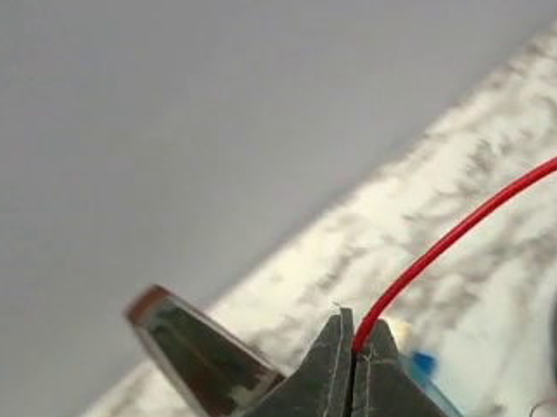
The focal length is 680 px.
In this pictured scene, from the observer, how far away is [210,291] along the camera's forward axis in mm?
816

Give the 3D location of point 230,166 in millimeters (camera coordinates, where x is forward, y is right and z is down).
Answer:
(738, -48, -43)

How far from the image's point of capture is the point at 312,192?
0.830 m

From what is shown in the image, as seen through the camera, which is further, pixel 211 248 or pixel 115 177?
pixel 211 248

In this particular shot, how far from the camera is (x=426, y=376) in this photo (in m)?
0.653

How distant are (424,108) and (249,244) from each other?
0.933ft

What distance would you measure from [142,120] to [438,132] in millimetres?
394

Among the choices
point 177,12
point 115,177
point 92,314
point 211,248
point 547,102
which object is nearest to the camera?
point 177,12

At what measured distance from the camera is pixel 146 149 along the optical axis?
671 millimetres

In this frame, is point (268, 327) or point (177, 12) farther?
point (268, 327)

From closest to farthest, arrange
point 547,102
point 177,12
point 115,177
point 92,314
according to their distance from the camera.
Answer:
point 177,12, point 115,177, point 92,314, point 547,102

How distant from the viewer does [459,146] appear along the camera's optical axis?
84.1cm

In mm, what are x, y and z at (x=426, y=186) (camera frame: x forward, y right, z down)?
(821, 182, -28)

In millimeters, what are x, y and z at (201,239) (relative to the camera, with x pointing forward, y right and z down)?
(768, -82, 35)

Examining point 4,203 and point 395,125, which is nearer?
point 4,203

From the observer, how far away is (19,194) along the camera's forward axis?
24.52 inches

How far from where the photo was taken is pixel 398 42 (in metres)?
0.781

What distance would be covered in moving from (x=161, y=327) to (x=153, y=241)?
0.169 m

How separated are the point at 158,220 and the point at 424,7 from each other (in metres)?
0.382

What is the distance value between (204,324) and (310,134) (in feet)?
0.908

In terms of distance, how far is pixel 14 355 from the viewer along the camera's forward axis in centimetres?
70.5

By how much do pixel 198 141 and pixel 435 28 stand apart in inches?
12.67

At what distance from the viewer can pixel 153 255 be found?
0.740m
